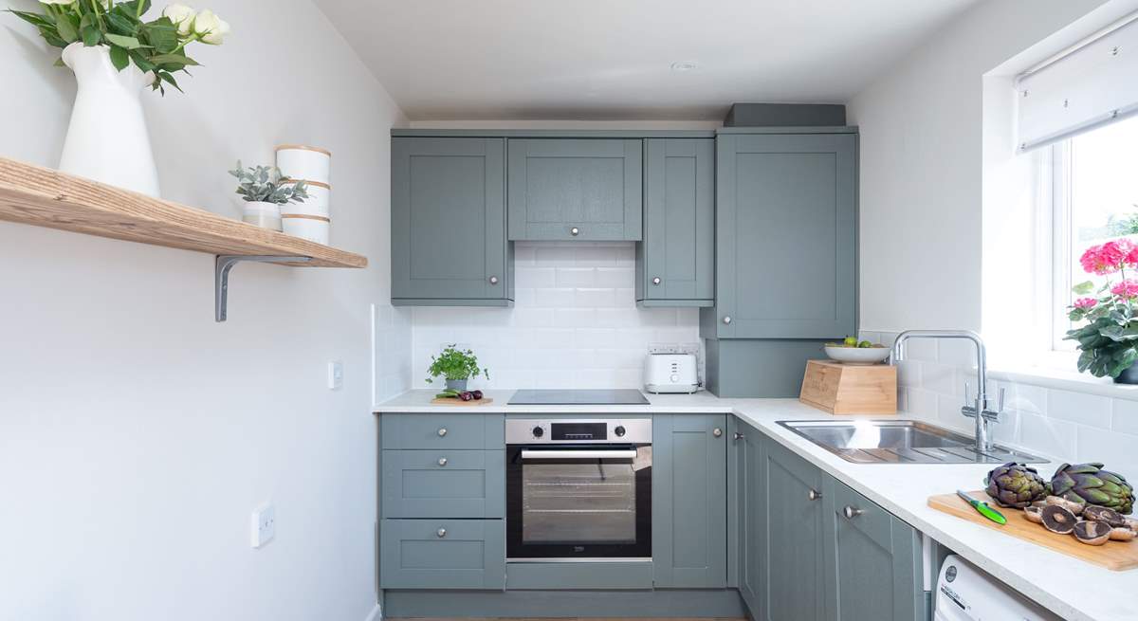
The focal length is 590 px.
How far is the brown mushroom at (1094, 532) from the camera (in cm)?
107.9
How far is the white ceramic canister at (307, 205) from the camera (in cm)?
158.2
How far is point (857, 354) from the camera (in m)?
2.428
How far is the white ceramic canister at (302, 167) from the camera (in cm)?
161.9
